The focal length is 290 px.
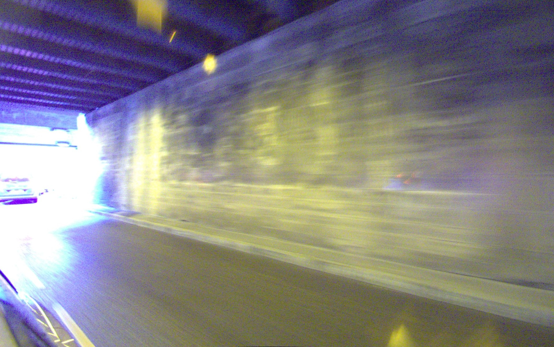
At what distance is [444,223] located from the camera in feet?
12.7

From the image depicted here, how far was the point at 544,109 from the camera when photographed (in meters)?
3.26

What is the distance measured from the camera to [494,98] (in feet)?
11.6

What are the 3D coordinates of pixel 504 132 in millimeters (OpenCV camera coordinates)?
(2801, -464, 3479)

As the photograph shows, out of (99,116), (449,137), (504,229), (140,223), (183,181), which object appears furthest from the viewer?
(99,116)

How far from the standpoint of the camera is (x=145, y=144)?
10.0 metres

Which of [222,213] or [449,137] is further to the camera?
[222,213]

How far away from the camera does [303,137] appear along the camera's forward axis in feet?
17.9

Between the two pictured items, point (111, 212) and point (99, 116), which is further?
point (99, 116)

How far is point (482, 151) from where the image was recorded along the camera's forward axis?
3.63m

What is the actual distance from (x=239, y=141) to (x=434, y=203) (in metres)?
4.19

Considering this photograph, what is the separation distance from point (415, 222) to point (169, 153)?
714cm

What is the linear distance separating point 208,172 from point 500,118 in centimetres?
600

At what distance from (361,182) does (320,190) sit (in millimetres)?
791

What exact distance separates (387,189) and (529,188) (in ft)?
5.32

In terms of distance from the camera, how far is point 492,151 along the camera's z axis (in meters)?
3.58

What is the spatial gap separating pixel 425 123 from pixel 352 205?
1624mm

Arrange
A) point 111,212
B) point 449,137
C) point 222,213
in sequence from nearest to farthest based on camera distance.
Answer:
point 449,137
point 222,213
point 111,212

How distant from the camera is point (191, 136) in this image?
809 cm

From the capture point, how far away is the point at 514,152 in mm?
3415

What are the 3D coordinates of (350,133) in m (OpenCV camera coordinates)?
(1.29, -0.63, 4.79)

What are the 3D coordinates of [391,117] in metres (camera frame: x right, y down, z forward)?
(1.81, -0.82, 4.40)

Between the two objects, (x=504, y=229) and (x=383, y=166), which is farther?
(x=383, y=166)
